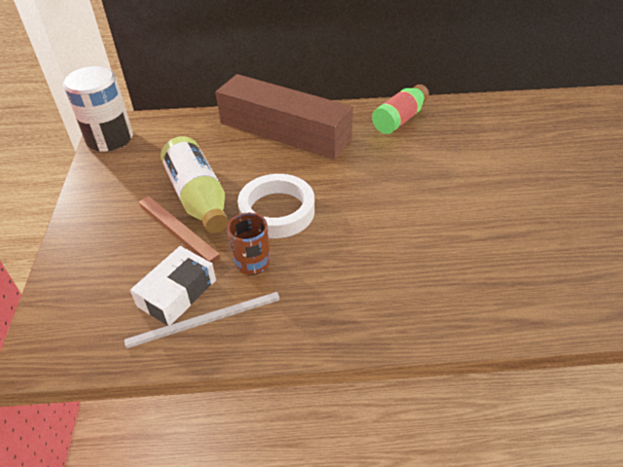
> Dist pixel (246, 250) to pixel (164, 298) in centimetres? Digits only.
11
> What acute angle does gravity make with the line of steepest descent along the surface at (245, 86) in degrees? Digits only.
90
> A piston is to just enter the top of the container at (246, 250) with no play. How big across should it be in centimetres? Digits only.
4
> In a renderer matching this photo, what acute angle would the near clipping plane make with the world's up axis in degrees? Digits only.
46
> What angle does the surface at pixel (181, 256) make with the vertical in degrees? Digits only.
90
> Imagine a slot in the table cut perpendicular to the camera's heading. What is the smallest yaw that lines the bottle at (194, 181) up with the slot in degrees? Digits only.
64
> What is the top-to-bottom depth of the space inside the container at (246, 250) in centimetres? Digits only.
6
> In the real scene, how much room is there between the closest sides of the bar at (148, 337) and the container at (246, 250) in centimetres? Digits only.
4
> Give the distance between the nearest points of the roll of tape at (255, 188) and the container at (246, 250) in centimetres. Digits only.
2
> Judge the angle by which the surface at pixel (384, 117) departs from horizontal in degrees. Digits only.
90
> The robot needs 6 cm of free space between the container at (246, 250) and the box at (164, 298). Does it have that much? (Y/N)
N
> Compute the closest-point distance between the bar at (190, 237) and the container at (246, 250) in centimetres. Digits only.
2
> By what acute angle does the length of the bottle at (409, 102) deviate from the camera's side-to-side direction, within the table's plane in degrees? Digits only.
49
